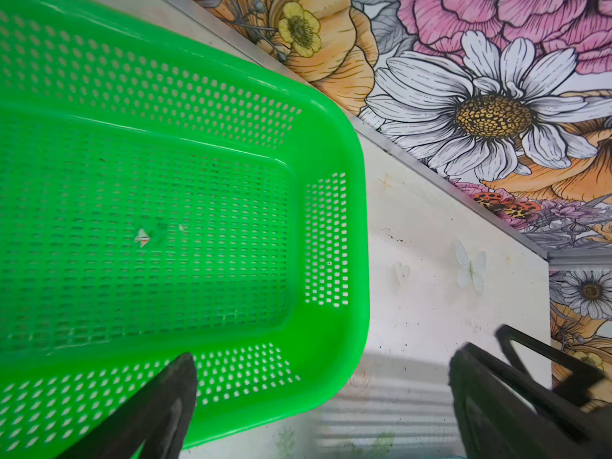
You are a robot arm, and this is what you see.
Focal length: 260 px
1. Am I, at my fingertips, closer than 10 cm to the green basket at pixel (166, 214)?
No
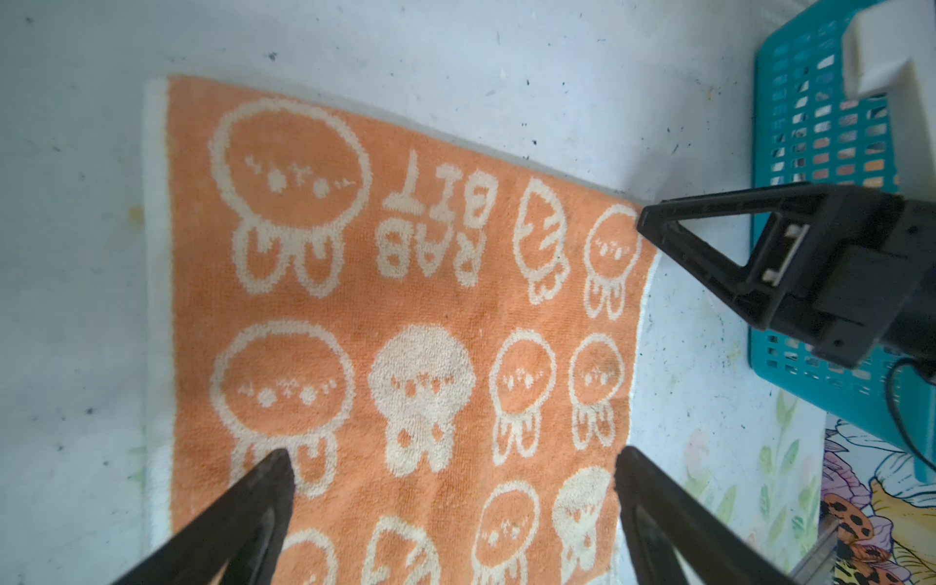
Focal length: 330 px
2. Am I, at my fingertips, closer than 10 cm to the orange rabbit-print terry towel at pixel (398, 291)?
Yes
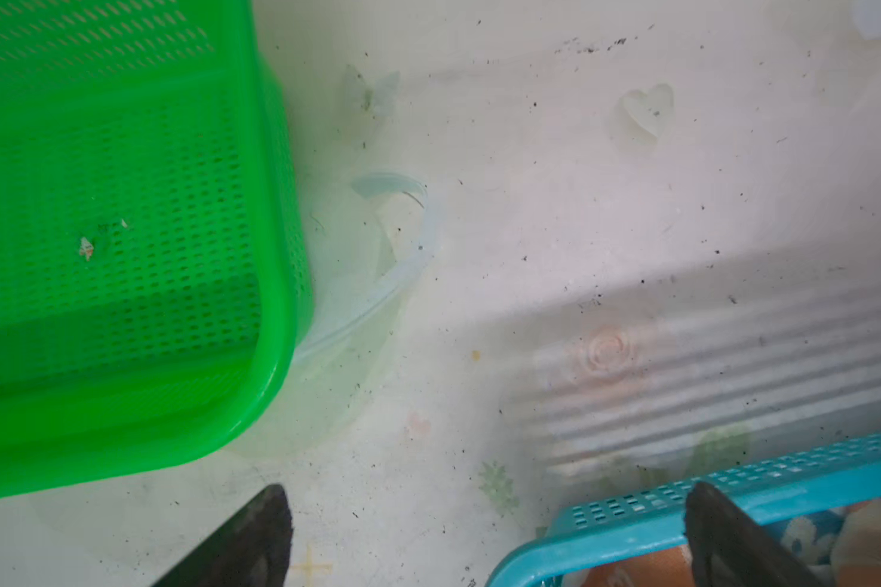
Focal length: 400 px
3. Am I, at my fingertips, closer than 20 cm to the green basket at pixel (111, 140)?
No
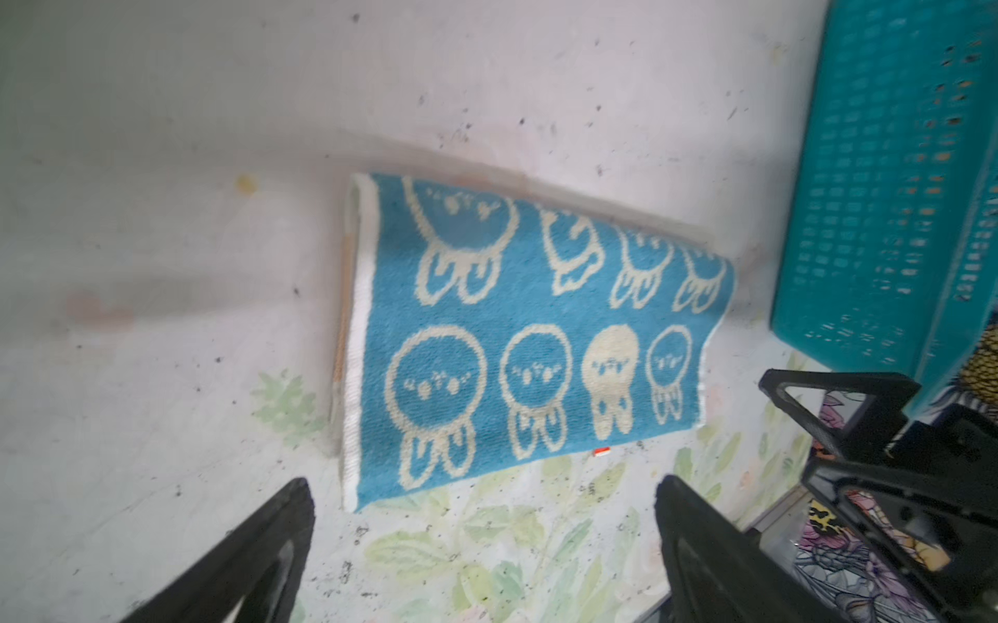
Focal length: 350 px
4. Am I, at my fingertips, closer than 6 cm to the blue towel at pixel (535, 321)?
No
